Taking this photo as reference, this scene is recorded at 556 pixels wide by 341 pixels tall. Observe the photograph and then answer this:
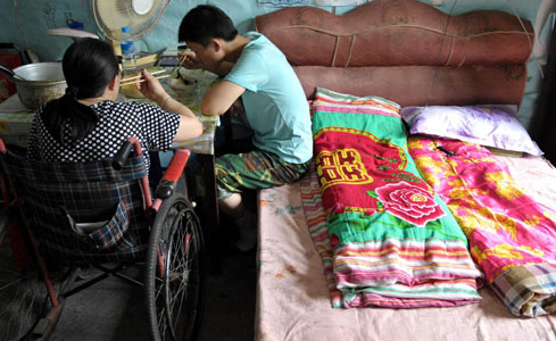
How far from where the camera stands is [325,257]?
162cm

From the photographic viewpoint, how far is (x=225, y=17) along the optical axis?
1934mm

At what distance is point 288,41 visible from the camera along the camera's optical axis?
2.49m

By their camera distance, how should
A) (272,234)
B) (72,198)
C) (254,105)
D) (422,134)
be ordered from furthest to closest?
1. (422,134)
2. (254,105)
3. (272,234)
4. (72,198)

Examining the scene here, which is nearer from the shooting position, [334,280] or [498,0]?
[334,280]

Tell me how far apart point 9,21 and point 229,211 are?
167 centimetres

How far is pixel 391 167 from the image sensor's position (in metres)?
2.05

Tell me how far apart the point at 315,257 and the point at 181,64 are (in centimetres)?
121

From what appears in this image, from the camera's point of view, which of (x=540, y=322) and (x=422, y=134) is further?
(x=422, y=134)

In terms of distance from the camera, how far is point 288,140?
2.06 meters

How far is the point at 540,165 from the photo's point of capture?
91.5 inches

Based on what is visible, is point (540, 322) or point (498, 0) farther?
point (498, 0)

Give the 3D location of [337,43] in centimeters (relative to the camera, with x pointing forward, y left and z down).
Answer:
(253, -34, -72)

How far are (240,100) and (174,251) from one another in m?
1.08

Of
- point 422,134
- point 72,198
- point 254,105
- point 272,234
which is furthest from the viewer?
point 422,134

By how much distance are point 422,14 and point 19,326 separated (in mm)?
2482

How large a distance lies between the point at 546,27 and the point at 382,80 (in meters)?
1.05

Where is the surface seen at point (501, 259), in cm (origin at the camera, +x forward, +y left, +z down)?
(150, -76, 30)

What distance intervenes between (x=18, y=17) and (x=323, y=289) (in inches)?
88.8

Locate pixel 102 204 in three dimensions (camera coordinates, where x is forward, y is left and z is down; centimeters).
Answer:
(138, 52, 10)

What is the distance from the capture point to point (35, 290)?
2.01 meters

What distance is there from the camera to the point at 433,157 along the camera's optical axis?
7.36ft

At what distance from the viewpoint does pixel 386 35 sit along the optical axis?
99.3 inches
